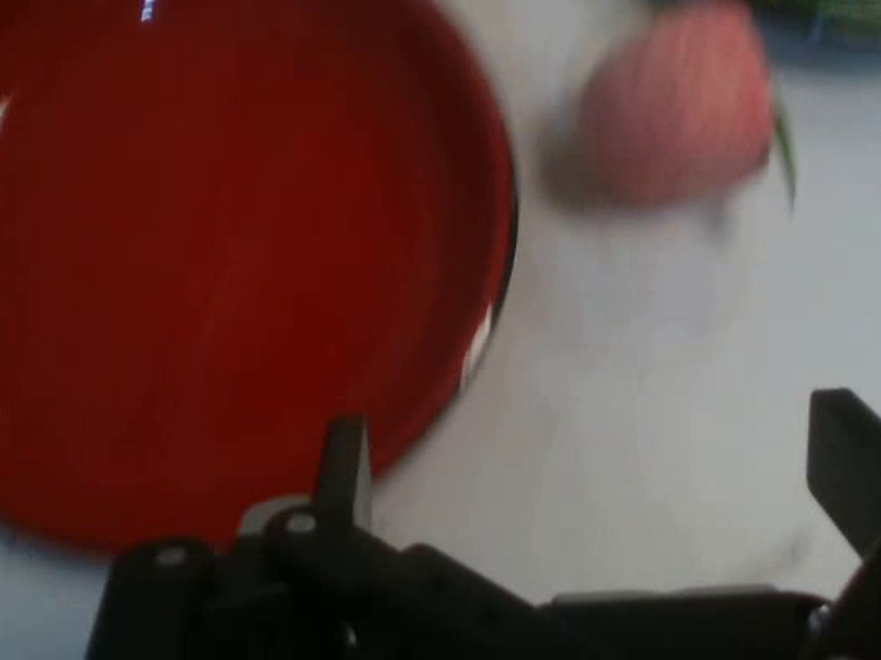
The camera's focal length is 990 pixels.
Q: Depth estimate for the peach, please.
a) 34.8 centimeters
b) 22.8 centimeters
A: a
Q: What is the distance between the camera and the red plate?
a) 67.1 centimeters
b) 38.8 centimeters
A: b
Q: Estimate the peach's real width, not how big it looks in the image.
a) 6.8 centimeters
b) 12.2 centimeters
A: a
